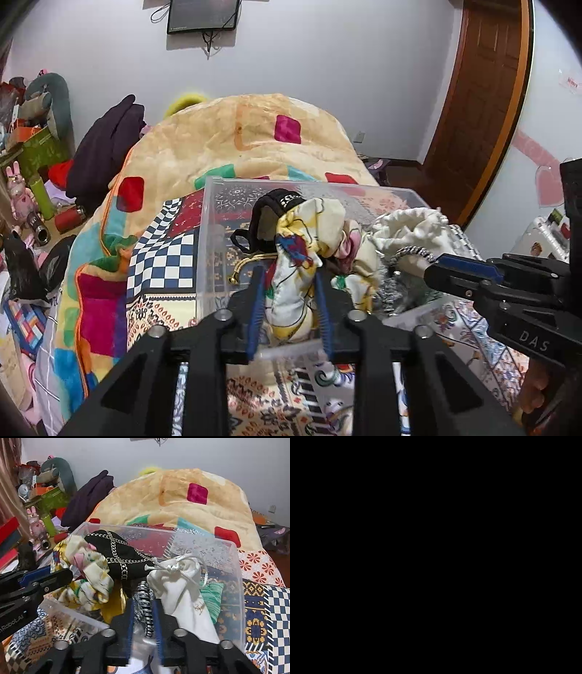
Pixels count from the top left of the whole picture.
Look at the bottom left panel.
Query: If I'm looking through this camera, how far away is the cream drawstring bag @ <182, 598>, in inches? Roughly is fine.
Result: 5
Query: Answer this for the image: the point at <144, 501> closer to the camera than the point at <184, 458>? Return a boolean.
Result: True
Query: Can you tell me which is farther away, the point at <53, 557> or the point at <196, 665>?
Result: point at <53, 557>
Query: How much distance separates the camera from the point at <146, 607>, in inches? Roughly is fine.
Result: 5
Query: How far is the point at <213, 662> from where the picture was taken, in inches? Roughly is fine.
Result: 2
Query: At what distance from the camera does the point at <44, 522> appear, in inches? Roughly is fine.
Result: 35
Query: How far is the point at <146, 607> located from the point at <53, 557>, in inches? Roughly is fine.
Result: 5
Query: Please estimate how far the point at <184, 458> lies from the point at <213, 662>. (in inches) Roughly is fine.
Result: 58
